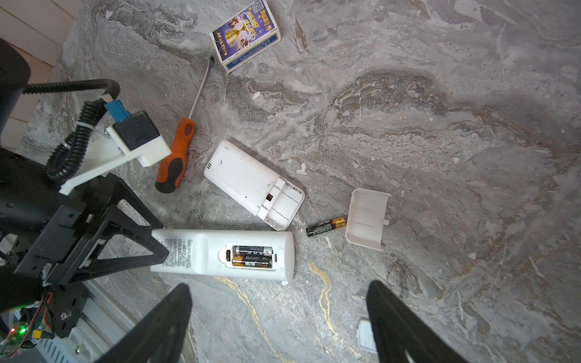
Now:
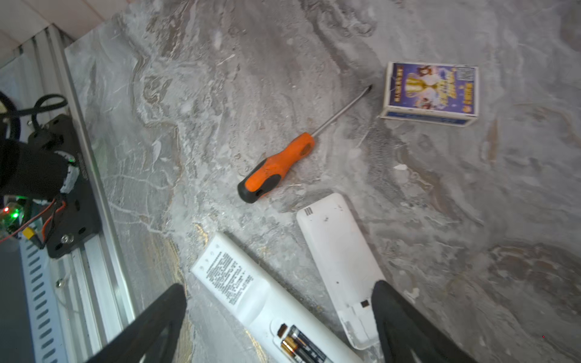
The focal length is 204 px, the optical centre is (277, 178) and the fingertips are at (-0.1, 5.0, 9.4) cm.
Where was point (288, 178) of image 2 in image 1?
[191, 157]
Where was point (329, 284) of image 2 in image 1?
[242, 203]
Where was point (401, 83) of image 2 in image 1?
[222, 41]
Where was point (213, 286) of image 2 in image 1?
[171, 267]
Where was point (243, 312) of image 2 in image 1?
[198, 265]
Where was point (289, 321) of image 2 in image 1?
[229, 245]
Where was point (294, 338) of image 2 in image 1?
[238, 253]
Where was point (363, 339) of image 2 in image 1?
[283, 222]
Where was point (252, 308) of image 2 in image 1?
[202, 258]
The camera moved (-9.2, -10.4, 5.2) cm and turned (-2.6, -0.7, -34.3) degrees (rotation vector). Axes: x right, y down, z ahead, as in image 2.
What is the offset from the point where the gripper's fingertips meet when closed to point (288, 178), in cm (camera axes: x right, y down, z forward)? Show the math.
Match in image 1: (191, 157)
Lens distortion: small
Corrected for the turn = (191, 157) rotated by (2.6, 0.7, 34.3) degrees = (222, 104)
Disparity in y = 104 - 178 = -74 px
Pixels from centre = 104 - 178 = -74 px
Depth = (focal length · move down - pixels from centre · move ahead) / disparity = (204 · (-10.4) - (-74) · 5.2) / (-74) = (-2121.6 - (-384.8)) / (-74) = -1736.8 / (-74) = 23.5 cm
Right of the camera = (x - centre x) · depth / focal length = (288 - 277) · 23.5 / 204 = 1.3 cm
Down from the camera = (y - centre y) · depth / focal length = (178 - 178) · 23.5 / 204 = 0.0 cm
Offset = (right, down, depth) - fingertips = (1.3, 0.0, 23.5) - (-0.1, 5.0, 9.4) = (1.4, -5.0, 14.1) cm
Is that point where the fingertips would close? no
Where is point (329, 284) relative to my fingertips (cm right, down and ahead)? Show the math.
Match in image 1: (242, 203)
Lens distortion: small
Corrected for the turn = (242, 203) rotated by (2.6, 0.7, 34.3) degrees = (239, 171)
Disparity in y = 171 - 284 = -113 px
Pixels from centre = 171 - 178 = -7 px
Depth = (focal length · move down - pixels from centre · move ahead) / disparity = (204 · (-10.4) - (-7) · 5.2) / (-113) = (-2121.6 - (-36.4)) / (-113) = -2085.2 / (-113) = 18.5 cm
Right of the camera ≈ 4.8 cm
Down from the camera ≈ 9.0 cm
Offset = (right, down, depth) - fingertips = (4.8, 9.0, 18.5) - (-0.1, 5.0, 9.4) = (4.9, 4.0, 9.1) cm
Is that point where the fingertips would close? no
